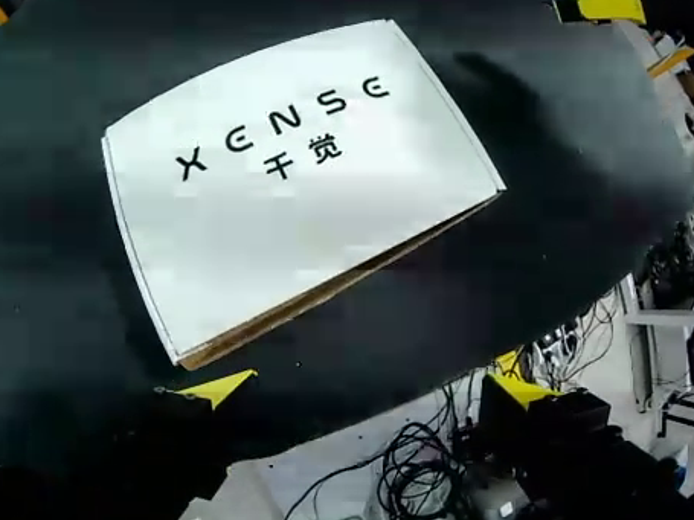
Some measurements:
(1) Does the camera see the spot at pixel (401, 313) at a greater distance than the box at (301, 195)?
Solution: yes
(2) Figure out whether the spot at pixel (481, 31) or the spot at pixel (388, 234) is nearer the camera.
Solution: the spot at pixel (388, 234)
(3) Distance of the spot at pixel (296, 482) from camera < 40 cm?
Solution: no
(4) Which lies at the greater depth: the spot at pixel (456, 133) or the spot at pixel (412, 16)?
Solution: the spot at pixel (412, 16)
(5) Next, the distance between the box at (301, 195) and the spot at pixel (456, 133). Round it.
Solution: roughly 10 cm
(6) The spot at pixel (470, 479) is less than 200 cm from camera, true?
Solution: yes
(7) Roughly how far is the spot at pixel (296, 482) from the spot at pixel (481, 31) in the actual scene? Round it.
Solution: roughly 106 cm
